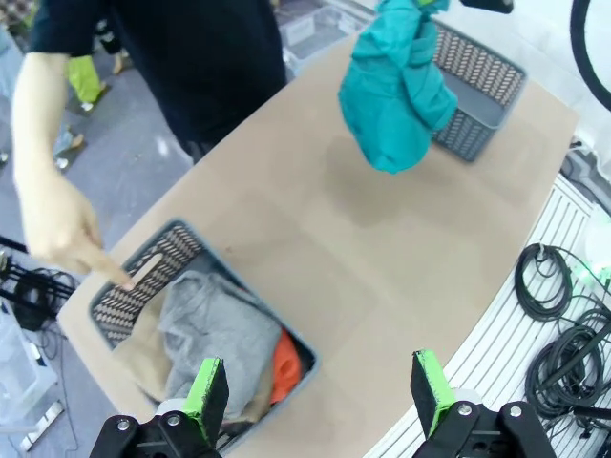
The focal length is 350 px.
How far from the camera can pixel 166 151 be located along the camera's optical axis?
1.735 m

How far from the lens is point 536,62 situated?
1.411 meters

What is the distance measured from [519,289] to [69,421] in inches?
76.31

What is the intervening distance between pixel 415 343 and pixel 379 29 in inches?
17.70

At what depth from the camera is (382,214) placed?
59.5 cm

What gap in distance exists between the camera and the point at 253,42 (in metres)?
0.637

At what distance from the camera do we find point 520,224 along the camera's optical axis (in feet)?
1.870

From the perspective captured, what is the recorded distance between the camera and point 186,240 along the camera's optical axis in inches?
21.24

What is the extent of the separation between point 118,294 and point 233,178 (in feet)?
0.976

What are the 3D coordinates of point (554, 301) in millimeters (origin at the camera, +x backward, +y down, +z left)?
(-641, 167, -578)

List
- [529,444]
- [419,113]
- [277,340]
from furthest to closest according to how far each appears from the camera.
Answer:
[277,340] → [419,113] → [529,444]

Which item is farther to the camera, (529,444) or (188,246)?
(188,246)

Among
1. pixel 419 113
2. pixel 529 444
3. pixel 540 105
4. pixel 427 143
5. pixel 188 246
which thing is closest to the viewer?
pixel 529 444

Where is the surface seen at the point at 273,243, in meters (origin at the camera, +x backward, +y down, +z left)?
(-0.591, 0.026, 0.052)

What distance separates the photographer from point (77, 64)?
1.626 m

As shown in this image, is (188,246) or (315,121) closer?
(188,246)

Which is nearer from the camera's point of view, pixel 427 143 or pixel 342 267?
pixel 427 143

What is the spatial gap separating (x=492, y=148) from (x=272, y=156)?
450mm

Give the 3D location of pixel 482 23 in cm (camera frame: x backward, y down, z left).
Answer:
(-148.9, -113.1, -98.4)

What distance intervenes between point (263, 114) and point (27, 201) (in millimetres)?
502

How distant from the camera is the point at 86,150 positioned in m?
1.810

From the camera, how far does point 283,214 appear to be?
23.98 inches

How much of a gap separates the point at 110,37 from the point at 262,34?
1.913 m
